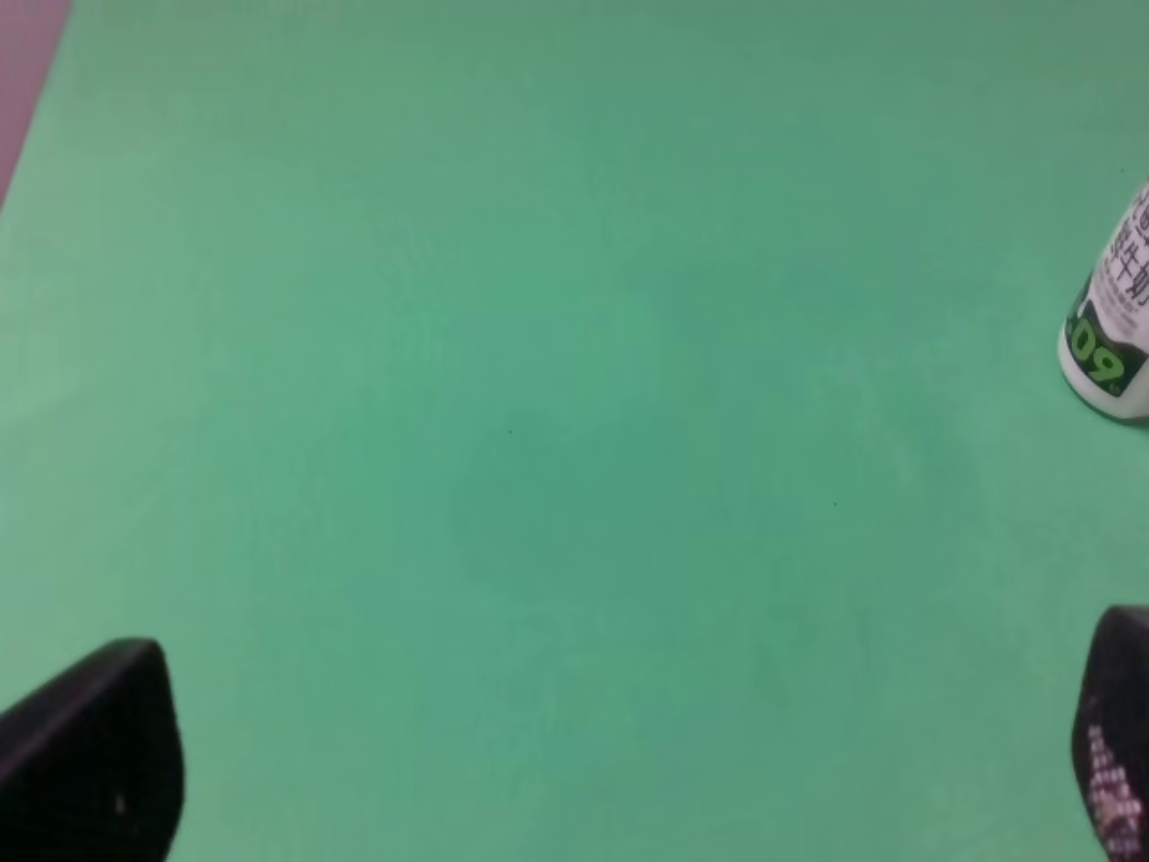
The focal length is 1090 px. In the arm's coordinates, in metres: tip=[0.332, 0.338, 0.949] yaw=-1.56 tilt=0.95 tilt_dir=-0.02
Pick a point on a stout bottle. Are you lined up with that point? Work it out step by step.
Stout bottle: pixel (1113, 333)
Where the gripper would land if lowered vertically: below the image
Offset right in the image ≈ 0.185 m
Offset up in the image ≈ 0.185 m
Image right, in the arm's axes = (cos(yaw), sin(yaw)) = (cos(-1.56), sin(-1.56)) = (0.011, -1.000)
Image up, in the arm's axes = (-sin(yaw), cos(yaw)) = (1.000, 0.011)
Move = offset right * image right + offset up * image up = 0.185 * (0.011, -1.000) + 0.185 * (1.000, 0.011) = (0.187, -0.183) m
Goal = tip + move = (0.332, 0.338) + (0.187, -0.183) = (0.519, 0.155) m
Distance to move = sqrt(0.187^2 + (-0.183)^2) = 0.262 m
Lined up (within 0.02 m)? 0.262 >= 0.02, so no
